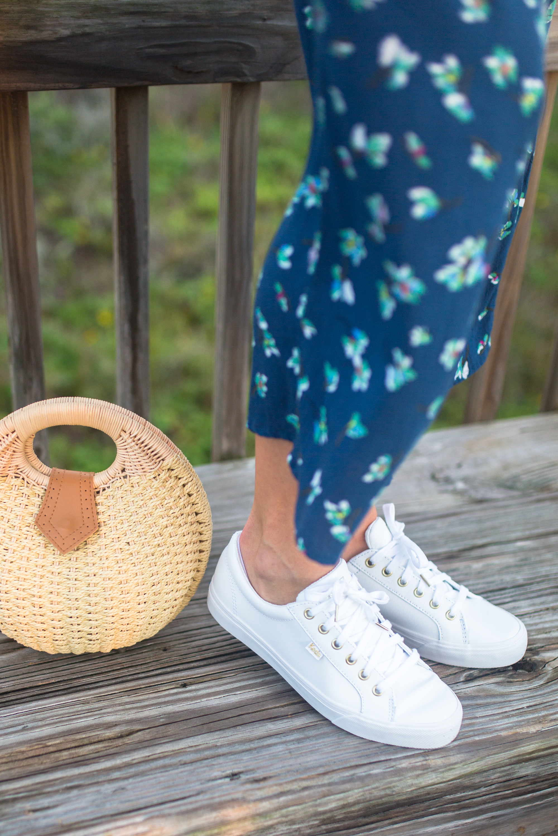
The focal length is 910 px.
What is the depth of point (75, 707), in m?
0.798
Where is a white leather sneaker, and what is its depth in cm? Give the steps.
Location: (338, 655)
Endpoints: (215, 572), (453, 735)
Span in pixels = √((453 − 215)² + (735 − 572)²) = 288 px
True span ≈ 25.1 cm
Distance from the camera = focal length × true span ÷ span in pixels = 910 × 25.1 ÷ 288 = 79.3 cm
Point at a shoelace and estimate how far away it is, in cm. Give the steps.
Location: (363, 630)
Endpoints: (329, 589), (401, 676)
Span in pixels = √((401 − 329)² + (676 − 589)²) = 113 px
True span ≈ 9.8 cm
Distance from the camera = focal length × true span ÷ span in pixels = 910 × 9.8 ÷ 113 = 78.9 cm
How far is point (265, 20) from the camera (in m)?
0.926
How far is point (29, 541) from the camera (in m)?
0.792
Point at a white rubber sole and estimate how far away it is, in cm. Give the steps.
Location: (328, 706)
Endpoints: (207, 606), (441, 746)
Span in pixels = √((441 − 207)² + (746 − 606)²) = 273 px
True span ≈ 23.4 cm
Distance from the camera = focal length × true span ÷ span in pixels = 910 × 23.4 ÷ 273 = 78.0 cm
